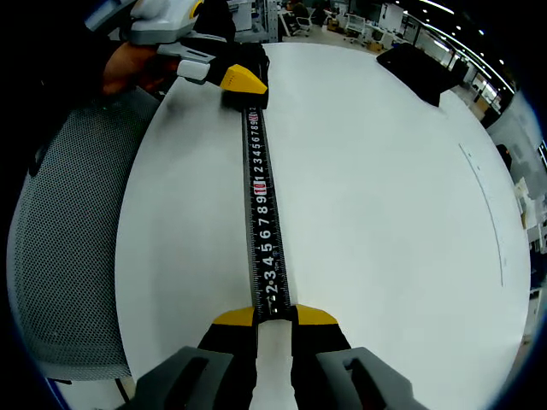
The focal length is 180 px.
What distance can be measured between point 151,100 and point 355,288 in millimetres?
430

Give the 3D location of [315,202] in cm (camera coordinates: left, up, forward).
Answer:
(-3.5, 1.3, 15.1)

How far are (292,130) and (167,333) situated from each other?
0.785 feet

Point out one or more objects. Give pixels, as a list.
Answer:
- grey mesh chair (59, 255)

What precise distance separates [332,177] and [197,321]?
173 millimetres

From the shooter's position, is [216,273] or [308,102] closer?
[216,273]

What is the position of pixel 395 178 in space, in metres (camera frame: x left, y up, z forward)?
(-0.128, 0.042, 0.159)

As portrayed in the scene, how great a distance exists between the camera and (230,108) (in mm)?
213

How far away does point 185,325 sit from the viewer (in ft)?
0.391

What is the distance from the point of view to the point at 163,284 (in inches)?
5.18

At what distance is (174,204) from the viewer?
0.523 feet

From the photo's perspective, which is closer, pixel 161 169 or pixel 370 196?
pixel 370 196

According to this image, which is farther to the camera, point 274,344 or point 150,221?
point 150,221

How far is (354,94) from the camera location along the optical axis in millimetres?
210

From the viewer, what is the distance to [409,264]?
0.423 feet

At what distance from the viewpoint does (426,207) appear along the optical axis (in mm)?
147

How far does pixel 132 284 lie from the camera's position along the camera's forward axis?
0.425 ft

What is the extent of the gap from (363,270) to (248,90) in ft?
0.678
